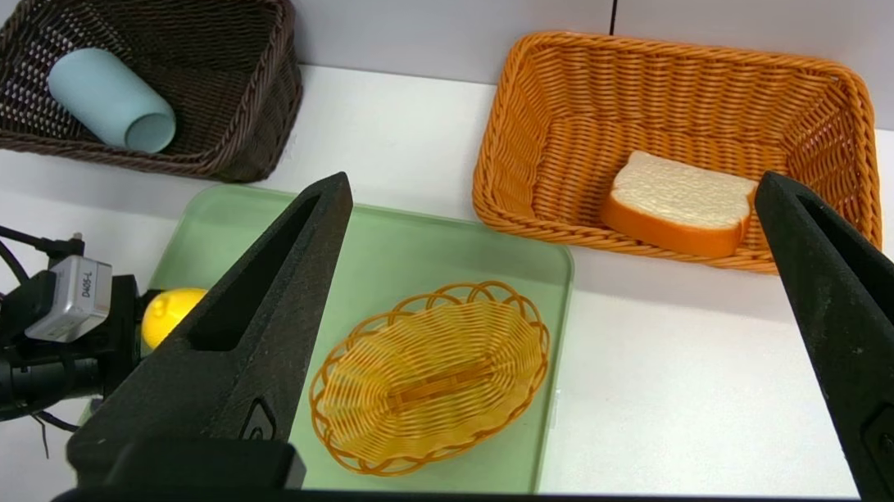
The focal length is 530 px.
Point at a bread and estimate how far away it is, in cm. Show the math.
Pixel: (682, 201)
Edge pixels: (610, 189), (749, 225)
Size in the image = √((749 - 610)² + (225 - 189)²) = 144 px
Real size ≈ 10.0 cm
Distance from the camera = focal length · real size / size in the image = 530 · 10.0 / 144 = 36.8 cm
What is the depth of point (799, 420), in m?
0.40
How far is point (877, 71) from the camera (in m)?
0.45
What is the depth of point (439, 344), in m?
0.43
